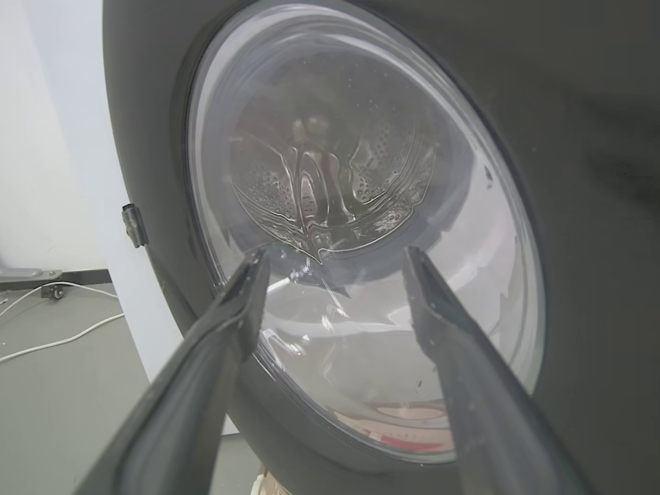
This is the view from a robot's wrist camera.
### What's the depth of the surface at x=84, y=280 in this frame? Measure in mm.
1070 mm.

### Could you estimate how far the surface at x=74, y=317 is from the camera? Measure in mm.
949 mm.

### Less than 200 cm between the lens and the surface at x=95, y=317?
Yep.

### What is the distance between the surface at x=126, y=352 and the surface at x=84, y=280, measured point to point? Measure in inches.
15.7 in.

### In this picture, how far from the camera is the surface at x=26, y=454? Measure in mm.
610 mm.

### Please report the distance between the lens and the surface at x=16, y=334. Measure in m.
0.891 m.

